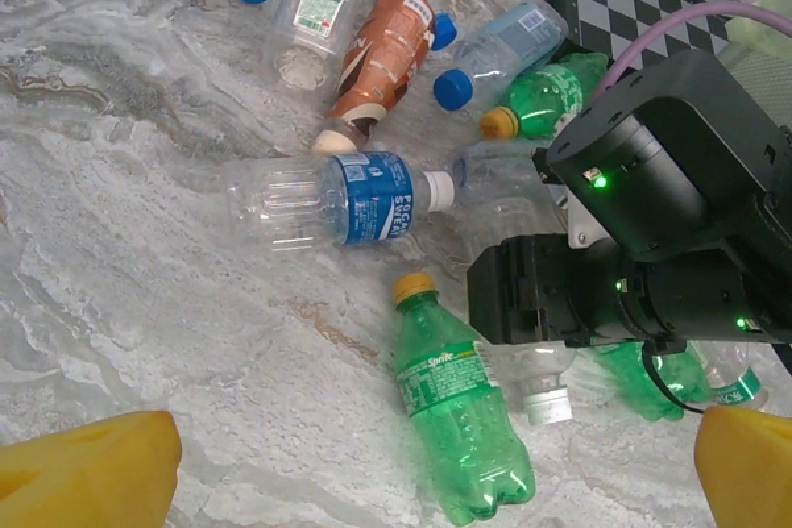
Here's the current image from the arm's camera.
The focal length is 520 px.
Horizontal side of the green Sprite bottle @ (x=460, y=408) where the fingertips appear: left
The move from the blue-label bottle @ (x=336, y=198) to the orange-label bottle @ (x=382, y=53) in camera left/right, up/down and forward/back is 2 cm right, 12 cm up and 7 cm forward.
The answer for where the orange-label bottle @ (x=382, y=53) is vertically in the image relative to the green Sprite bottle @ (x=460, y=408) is up.
